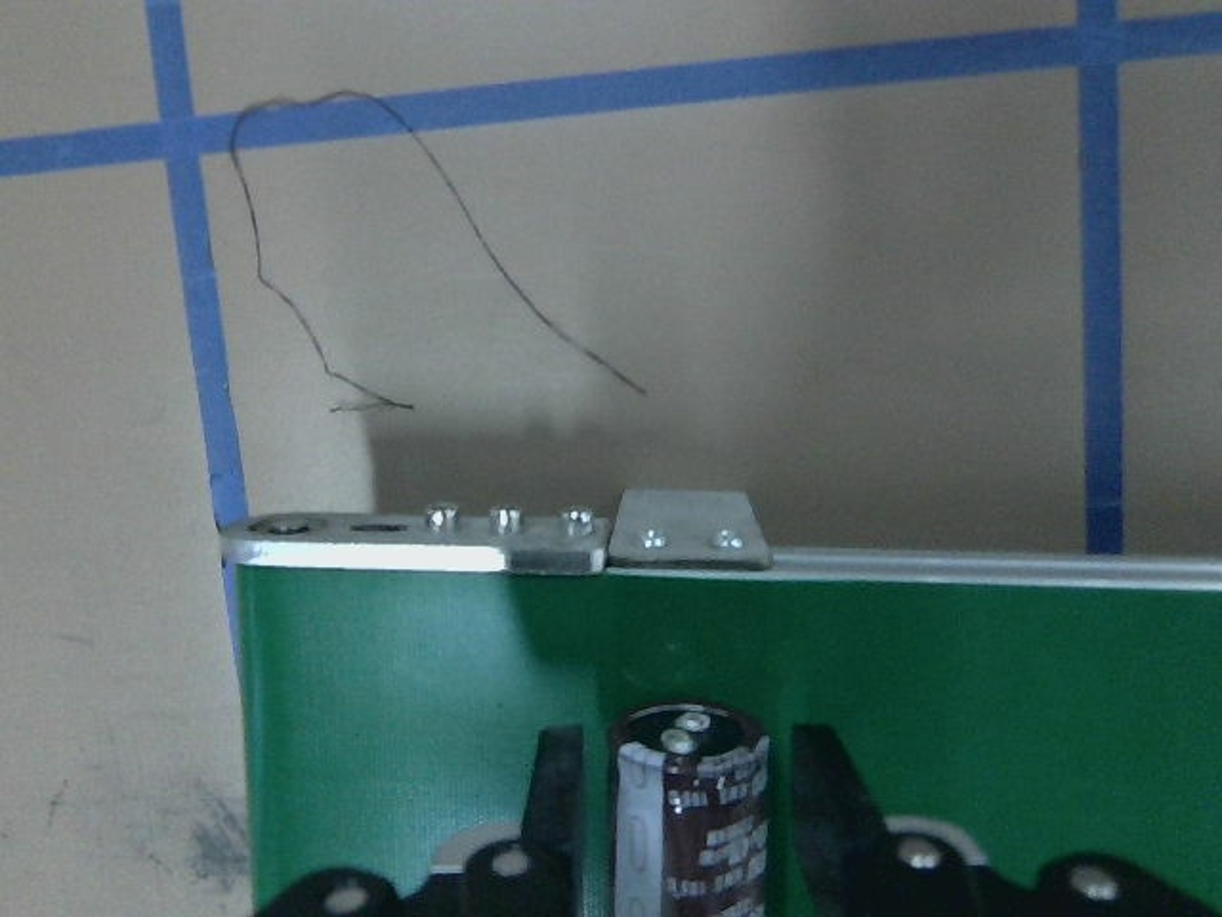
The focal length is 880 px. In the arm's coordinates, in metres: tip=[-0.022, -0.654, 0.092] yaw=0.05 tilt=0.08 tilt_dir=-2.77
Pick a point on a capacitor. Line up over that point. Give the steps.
Capacitor: pixel (692, 833)
Going straight down, the gripper lands at: (684, 778)
Error right in the image ≈ 0.002 m
Error up in the image ≈ -0.003 m
Image right, in the arm's axes = (cos(yaw), sin(yaw)) = (cos(0.05), sin(0.05)) = (0.999, 0.050)
Image up, in the arm's axes = (-sin(yaw), cos(yaw)) = (-0.050, 0.999)
Move = error right * image right + error up * image up = 0.002 * (0.999, 0.050) + (-0.003) * (-0.050, 0.999) = (0.002, -0.003) m
Goal = tip + move = (-0.022, -0.654) + (0.002, -0.003) = (-0.020, -0.657) m
Distance to move = sqrt(0.002^2 + (-0.003)^2) = 0.004 m
Lined up before moving (within 0.02 m)? 0.004 < 0.02, so yes
